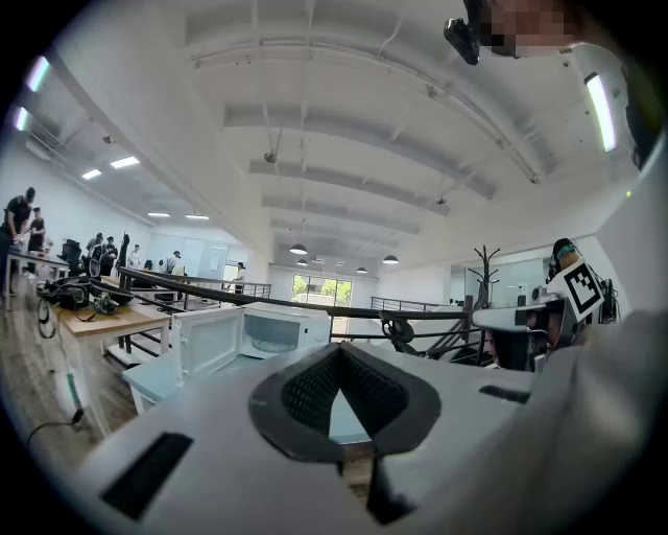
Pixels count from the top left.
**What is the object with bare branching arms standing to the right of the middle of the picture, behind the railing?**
It is a dark coat rack.

**Tell me the distance between the microwave at pixel 282,329 and the surface at 436,190.**
4.40 metres

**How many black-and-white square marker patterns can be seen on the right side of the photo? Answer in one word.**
One

**Is the surface at 213,227 more than 3 metres from where the picture was taken? True or false?**
True

**If I'm looking through this camera, how far away is the microwave at pixel 282,329?**
0.93 metres

**What's the camera's distance to the surface at 258,234?**
4.77 metres

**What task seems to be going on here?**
The gripper seems to be working with a white microwave-like box whose door is open, though it isn't holding anything yet.

